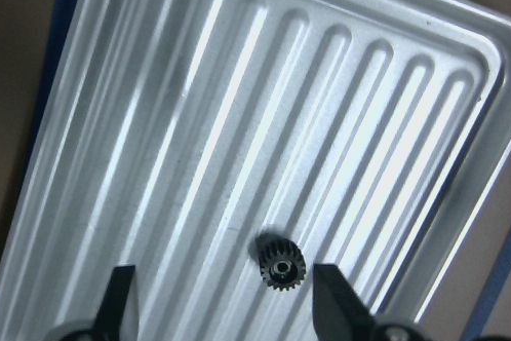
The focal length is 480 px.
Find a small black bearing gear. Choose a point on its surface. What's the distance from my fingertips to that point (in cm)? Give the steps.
Where the fingertips would meet: pixel (223, 290), depth ≈ 16.0 cm
Small black bearing gear: pixel (281, 259), depth ≈ 22.4 cm
Forward = object depth - fingertip depth = 22.4 - 16.0 = 6.4 cm
Right of the fingertips ≈ 3.2 cm
Down from the fingertips ≈ 0.8 cm
Total distance = √(forward² + right² + down²) = √(6.4² + 3.2² + 0.8²) = 7.2 cm
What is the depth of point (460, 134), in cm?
22.2
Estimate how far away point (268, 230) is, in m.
0.232
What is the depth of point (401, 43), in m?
0.212
